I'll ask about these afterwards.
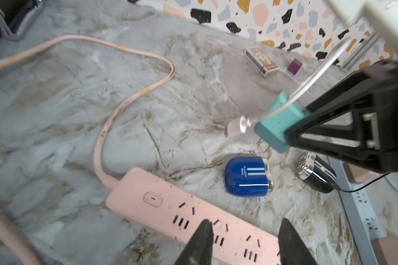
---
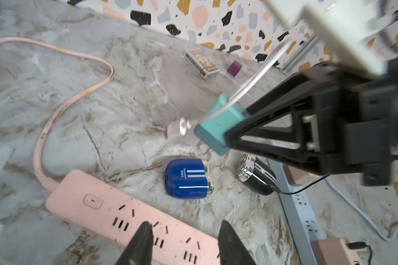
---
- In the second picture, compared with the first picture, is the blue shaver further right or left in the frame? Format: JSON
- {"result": "left"}
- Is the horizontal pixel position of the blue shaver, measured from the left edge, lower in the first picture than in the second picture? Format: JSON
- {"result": "no"}
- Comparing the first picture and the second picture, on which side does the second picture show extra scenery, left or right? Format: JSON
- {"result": "right"}
